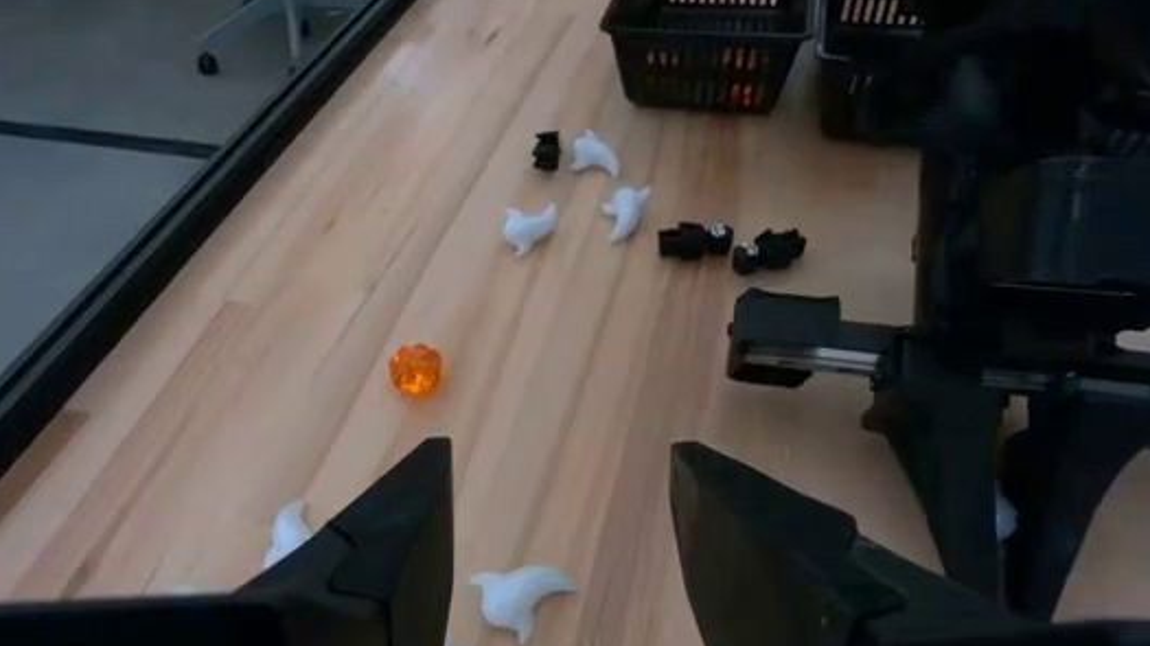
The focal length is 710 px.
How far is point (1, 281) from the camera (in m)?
1.754
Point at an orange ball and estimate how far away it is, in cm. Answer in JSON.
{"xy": [419, 368], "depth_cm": 29.9}
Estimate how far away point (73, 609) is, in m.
0.036
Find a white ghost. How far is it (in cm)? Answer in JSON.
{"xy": [511, 592], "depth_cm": 23.8}
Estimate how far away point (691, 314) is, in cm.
31.6
